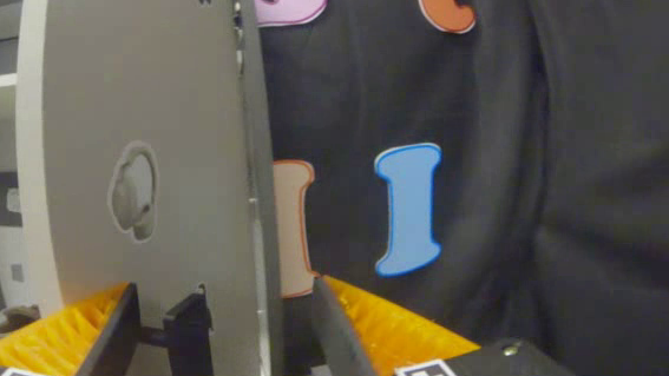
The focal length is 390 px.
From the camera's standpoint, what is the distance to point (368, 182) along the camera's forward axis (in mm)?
770

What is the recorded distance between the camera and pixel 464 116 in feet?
2.662

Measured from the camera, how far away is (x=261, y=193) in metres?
0.360

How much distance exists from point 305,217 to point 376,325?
2.061 feet

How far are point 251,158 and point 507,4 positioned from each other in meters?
0.849

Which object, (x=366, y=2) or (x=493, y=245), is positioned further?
(x=493, y=245)

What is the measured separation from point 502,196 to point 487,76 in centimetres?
31.2

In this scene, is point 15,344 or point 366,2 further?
point 366,2

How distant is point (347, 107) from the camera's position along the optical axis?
734mm

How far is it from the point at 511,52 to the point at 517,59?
24 mm

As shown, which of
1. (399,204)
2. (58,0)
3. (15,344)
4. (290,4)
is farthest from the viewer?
(399,204)

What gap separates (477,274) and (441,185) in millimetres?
304

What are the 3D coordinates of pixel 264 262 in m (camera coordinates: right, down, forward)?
(-0.066, 0.086, 0.373)

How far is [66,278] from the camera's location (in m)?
0.107

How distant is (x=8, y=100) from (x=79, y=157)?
1.394 feet

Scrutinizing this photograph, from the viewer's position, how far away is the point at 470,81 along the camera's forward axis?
0.807m

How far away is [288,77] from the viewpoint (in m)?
0.689

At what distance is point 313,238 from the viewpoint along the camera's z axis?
0.761 meters

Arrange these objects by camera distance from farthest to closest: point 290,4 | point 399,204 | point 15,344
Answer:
1. point 399,204
2. point 290,4
3. point 15,344

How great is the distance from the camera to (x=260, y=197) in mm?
361

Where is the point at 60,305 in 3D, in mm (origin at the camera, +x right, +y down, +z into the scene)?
(-91, 53, 103)

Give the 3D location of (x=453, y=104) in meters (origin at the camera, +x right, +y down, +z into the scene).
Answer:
(0.273, -0.194, 0.799)

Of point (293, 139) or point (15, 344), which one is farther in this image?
point (293, 139)
